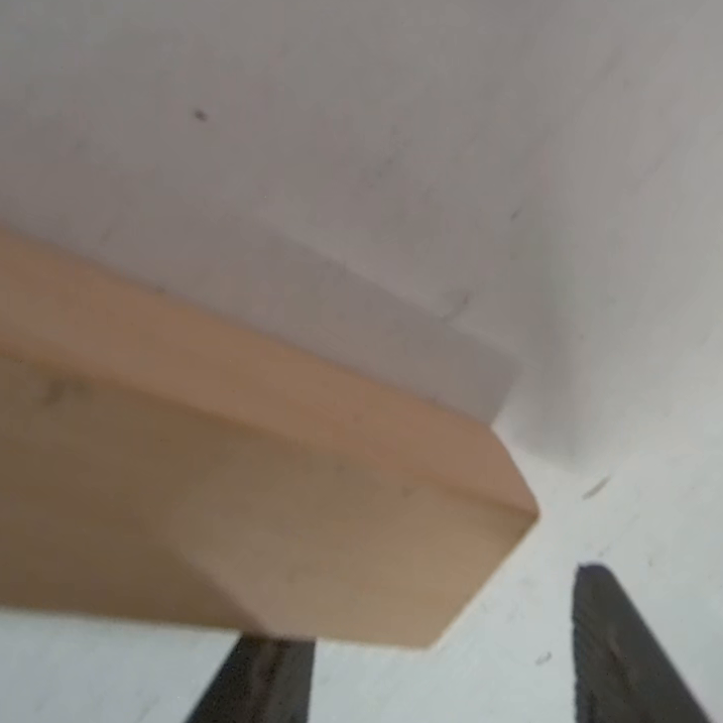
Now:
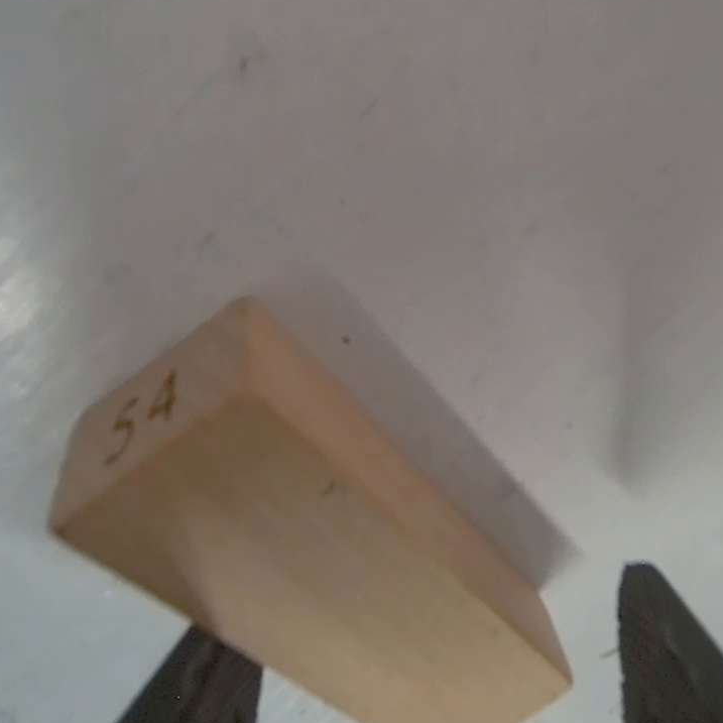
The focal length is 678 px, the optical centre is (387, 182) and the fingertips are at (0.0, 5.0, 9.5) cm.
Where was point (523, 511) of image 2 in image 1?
[455, 343]
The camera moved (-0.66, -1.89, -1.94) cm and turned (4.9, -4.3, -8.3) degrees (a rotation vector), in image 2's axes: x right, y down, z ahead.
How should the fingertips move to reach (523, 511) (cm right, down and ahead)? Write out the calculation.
In image 1: (455, 343)
Lens distortion: small, but non-square pixels can throw off triangulation
Depth ≈ 10.1 cm
Right of the camera ≈ 2.0 cm
Down from the camera ≈ 4.6 cm
Offset = (right, down, depth) − fingertips = (2.0, 4.6, 10.1) − (0.0, 5.0, 9.5) = (2.0, -0.4, 0.6) cm
Between the fingers? maybe
